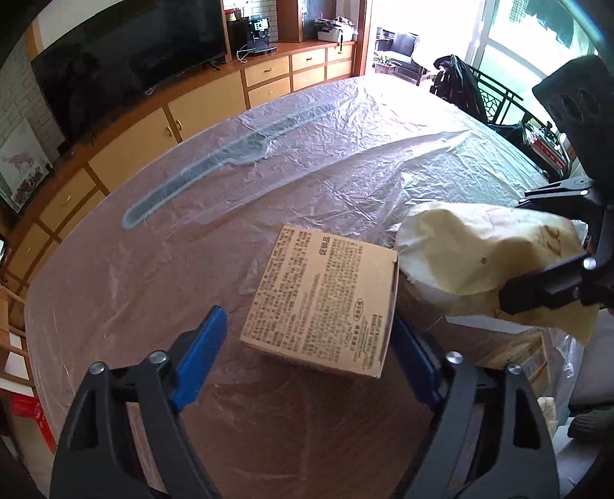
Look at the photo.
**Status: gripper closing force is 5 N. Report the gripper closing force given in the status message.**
The gripper closing force is 5 N.

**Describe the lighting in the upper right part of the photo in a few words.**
Very bright, overexposed window light.

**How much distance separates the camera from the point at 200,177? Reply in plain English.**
Roughly 18.8 cm.

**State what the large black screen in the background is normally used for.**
It is normally used for watching programmes and videos.

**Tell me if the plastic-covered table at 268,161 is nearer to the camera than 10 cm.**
no

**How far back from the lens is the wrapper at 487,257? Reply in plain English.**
Estimated at 7.6 cm.

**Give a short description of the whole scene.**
A gripper with dark jaws and blue pads is positioned around a printed cardboard box on a table covered in clear plastic. Another dark gripper at the right is by a crumpled cream-coloured wrapper. Behind the table are a long wooden cabinet, a large black screen and a bright window.

